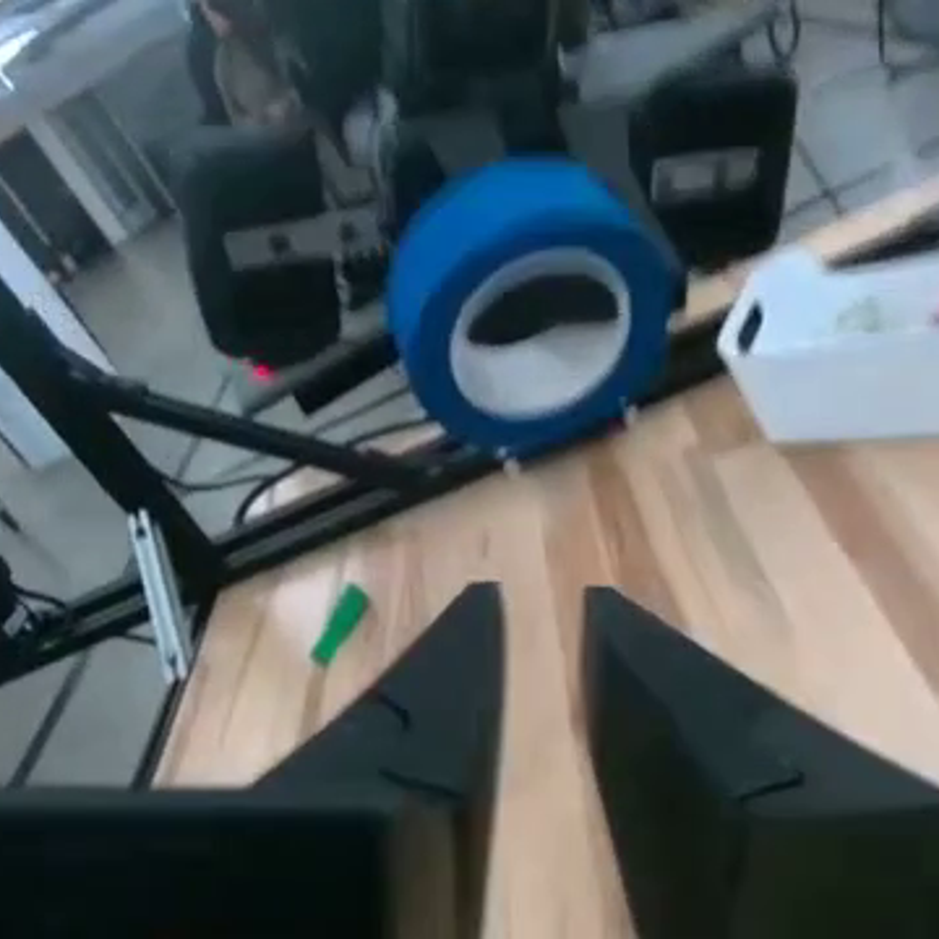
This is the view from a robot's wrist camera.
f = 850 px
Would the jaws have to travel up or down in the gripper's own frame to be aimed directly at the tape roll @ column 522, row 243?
Up
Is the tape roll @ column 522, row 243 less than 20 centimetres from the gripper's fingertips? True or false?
True
